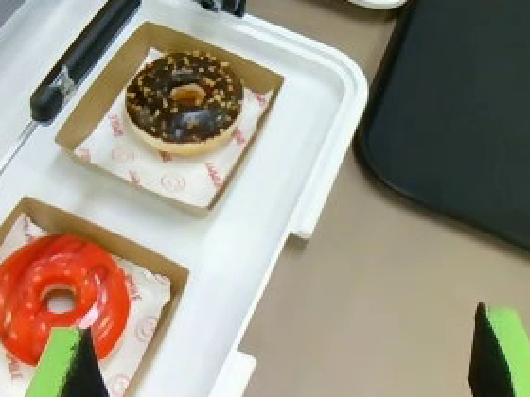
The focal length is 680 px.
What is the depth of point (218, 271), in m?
0.479
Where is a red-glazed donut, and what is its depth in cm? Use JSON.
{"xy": [53, 263], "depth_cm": 43.1}
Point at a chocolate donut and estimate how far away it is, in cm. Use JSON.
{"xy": [184, 97], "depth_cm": 53.6}
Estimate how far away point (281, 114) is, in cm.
56.4
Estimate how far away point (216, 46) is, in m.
0.563
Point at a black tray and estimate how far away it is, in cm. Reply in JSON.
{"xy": [500, 125], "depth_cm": 59.2}
